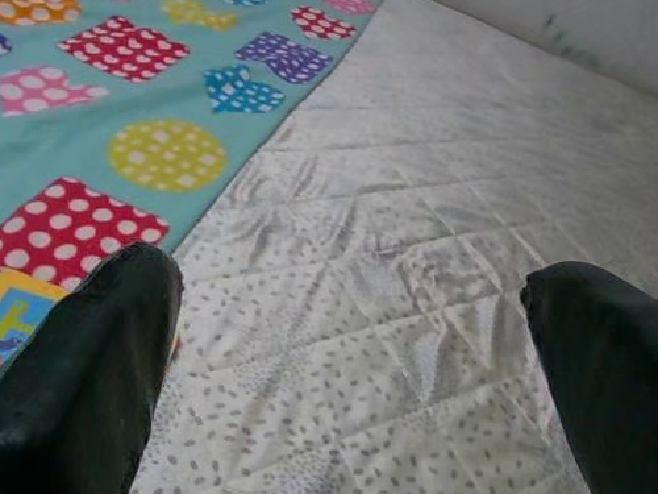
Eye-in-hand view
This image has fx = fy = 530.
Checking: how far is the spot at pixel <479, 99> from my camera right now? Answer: approximately 103.7 centimetres
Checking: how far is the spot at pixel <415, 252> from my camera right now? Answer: approximately 67.0 centimetres
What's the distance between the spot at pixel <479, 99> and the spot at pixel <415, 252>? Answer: approximately 50.0 centimetres
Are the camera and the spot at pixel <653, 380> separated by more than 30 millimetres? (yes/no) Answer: yes
